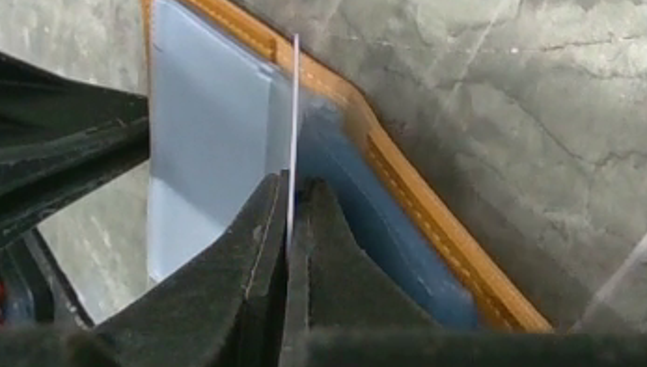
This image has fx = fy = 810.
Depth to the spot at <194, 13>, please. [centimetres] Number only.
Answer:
19.7
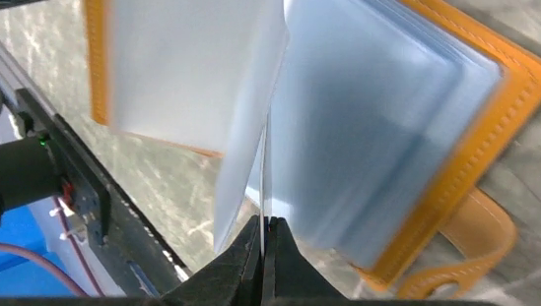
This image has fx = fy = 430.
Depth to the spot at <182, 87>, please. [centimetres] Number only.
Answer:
15.2
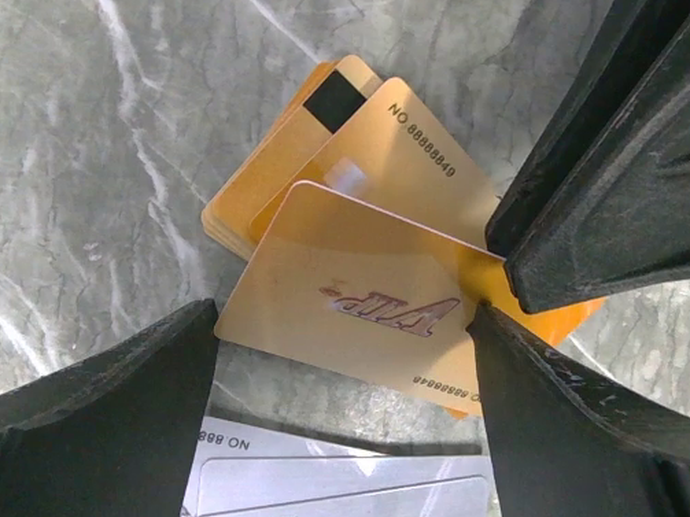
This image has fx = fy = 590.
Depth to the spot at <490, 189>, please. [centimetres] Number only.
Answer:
16.0
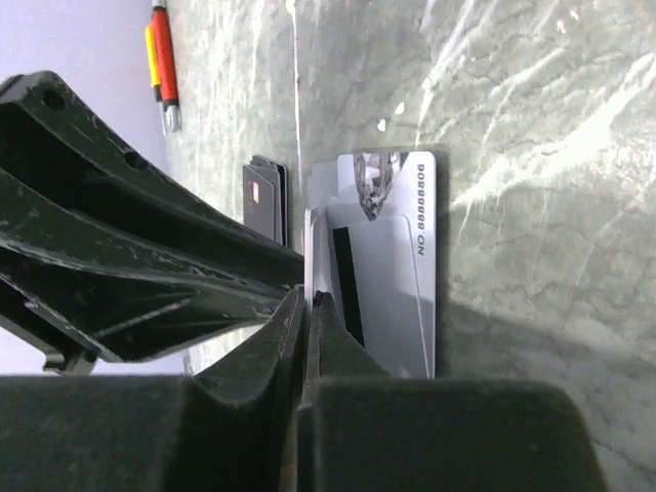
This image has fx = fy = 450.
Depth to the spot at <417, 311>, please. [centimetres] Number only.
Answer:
12.9
